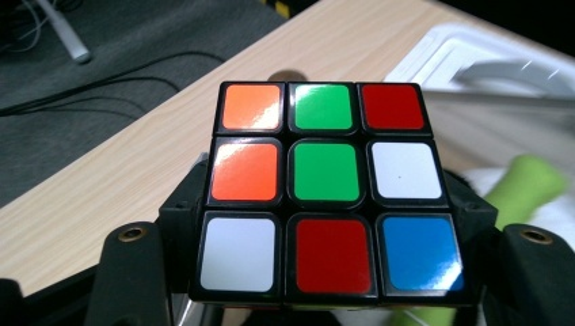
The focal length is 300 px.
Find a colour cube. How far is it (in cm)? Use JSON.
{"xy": [328, 234], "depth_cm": 7.0}
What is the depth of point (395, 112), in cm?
8.6
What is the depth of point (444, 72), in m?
0.333
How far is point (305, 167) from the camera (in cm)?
7.8
